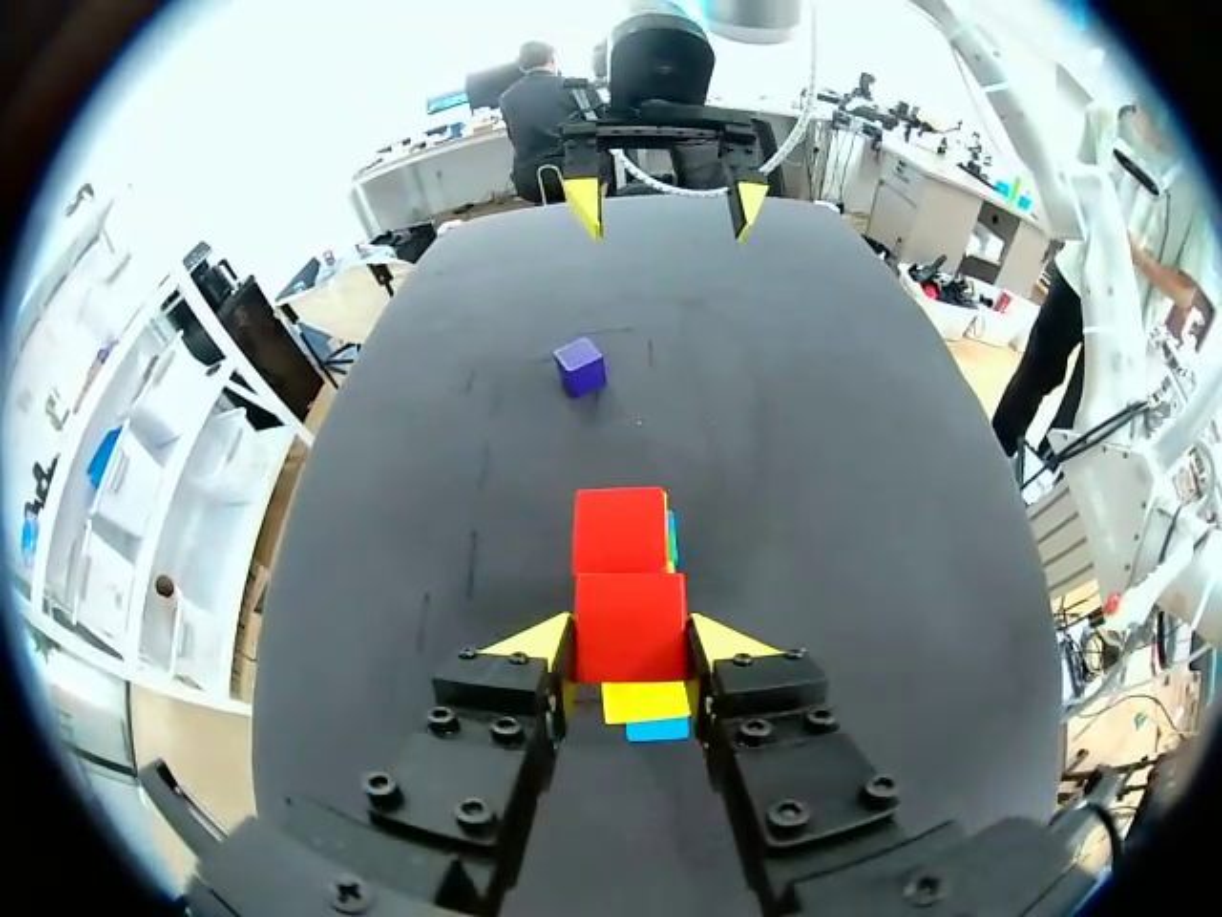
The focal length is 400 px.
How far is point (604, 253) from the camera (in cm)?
44.7
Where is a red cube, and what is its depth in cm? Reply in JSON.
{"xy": [631, 616], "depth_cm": 10.6}
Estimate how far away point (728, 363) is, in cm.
32.9
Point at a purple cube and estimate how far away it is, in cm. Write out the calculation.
Location: (579, 362)
Edge pixels: (573, 340), (589, 391)
Apparent size = √((589 - 573)² + (391 - 340)²) = 53 px
Actual size ≈ 4.3 cm
Distance from the camera = focal length · actual size / apparent size = 400 · 4.3 / 53 = 32.5 cm
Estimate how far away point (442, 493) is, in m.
0.280
